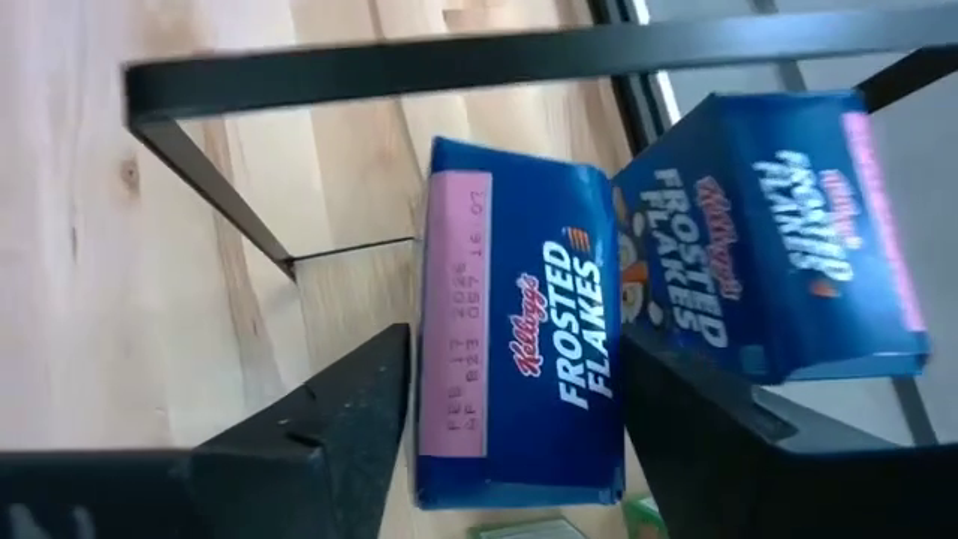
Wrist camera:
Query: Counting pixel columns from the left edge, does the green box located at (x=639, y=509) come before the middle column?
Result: No.
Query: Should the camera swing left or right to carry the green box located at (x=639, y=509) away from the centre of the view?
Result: Left.
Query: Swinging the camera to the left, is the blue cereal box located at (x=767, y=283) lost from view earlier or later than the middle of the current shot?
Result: Earlier.
